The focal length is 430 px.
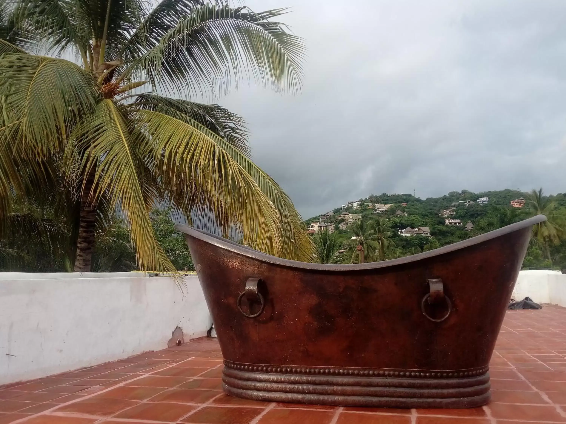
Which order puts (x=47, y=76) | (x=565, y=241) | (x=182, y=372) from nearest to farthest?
(x=182, y=372)
(x=47, y=76)
(x=565, y=241)

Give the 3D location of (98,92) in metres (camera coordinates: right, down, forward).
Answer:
(-2.03, -1.31, 4.75)

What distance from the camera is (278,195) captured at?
16.2ft

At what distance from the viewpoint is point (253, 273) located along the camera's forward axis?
7.36 feet

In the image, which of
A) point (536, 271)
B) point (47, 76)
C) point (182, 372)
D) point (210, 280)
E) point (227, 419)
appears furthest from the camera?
point (536, 271)

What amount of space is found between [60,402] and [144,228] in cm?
165

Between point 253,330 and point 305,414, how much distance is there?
0.49 meters

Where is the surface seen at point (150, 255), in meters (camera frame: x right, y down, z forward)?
(-1.12, 0.37, 3.66)

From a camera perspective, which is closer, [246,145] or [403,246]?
[246,145]

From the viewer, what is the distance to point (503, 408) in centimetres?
208

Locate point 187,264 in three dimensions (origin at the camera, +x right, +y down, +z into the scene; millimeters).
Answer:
(-3128, 1713, 14078)

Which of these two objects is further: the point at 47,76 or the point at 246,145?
the point at 246,145

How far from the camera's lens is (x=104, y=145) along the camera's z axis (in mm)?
3988

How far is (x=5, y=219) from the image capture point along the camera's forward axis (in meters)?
5.14

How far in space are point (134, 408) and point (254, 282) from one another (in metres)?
0.87

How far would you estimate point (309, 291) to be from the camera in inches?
85.5

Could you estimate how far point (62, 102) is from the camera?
3840 millimetres

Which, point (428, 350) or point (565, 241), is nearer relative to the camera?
point (428, 350)

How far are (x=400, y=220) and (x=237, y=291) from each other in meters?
40.4

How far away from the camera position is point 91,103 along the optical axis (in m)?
4.51

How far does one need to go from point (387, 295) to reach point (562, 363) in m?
2.20

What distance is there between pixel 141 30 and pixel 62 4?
961 millimetres

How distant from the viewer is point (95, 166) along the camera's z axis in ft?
15.4
